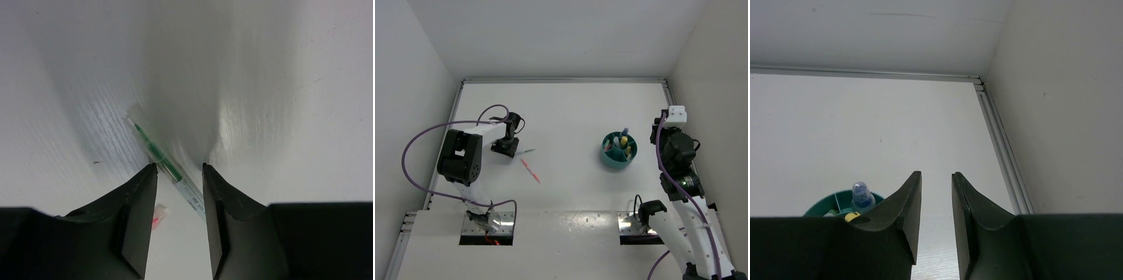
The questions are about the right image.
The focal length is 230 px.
how far till the fingertips are even with the tub at x=823, y=207
No need to be exact.
=> 0.07 m
Estimate the distance from the fingertips to the blue-capped marker at x=861, y=192. No need to be exact.
=> 0.17 m
Is the target, the tub at x=823, y=207, left or right of where the fingers are?
=> left
